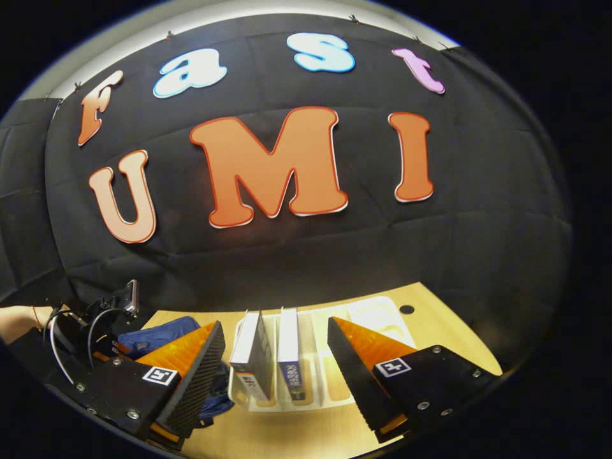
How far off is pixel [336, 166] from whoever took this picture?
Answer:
Around 19.0 inches.
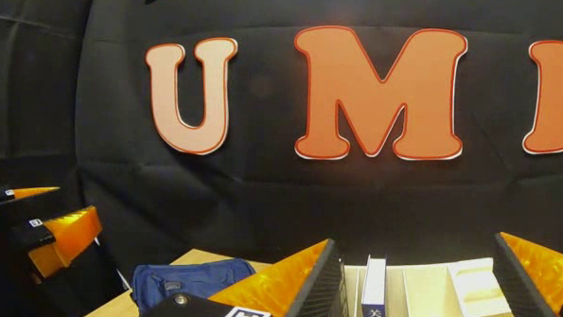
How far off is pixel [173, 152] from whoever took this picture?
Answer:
Around 29.9 inches.
